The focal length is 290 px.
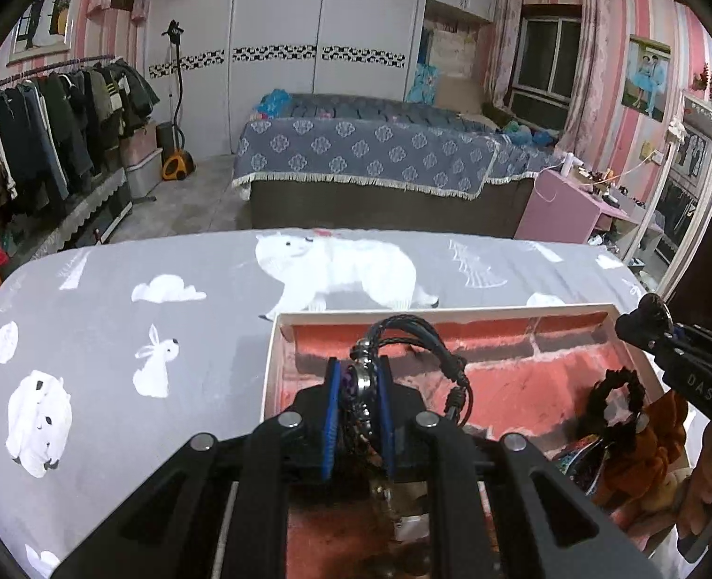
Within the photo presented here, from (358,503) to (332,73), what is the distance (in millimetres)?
3333

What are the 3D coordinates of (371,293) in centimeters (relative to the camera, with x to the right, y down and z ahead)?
(1.4, 0.4, 25.2)

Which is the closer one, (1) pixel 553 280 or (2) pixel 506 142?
(1) pixel 553 280

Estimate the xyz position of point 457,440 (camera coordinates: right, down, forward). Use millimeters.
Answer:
(27, 40, 65)

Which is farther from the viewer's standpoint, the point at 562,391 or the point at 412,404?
the point at 562,391

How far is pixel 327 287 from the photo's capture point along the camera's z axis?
0.832 feet

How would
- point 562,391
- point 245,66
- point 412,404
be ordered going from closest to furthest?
point 412,404 → point 562,391 → point 245,66

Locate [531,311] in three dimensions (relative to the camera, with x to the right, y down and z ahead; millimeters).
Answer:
(146, 18, 209)

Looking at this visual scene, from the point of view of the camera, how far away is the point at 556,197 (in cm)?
131.7

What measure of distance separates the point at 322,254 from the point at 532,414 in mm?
236

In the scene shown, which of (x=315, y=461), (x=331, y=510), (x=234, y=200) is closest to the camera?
(x=315, y=461)

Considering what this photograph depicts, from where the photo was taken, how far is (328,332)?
0.194 m

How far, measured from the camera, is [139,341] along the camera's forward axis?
183mm

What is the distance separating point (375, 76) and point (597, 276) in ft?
10.453

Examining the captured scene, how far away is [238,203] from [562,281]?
210.8cm

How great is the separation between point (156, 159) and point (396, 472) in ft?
10.149

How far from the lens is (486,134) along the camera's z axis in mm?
1708

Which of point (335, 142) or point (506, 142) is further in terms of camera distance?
point (506, 142)

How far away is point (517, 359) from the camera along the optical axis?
203mm

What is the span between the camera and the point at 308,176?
121.7cm

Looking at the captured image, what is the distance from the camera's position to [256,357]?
0.193 m

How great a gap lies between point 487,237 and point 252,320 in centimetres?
30.2

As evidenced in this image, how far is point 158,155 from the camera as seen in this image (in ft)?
6.932
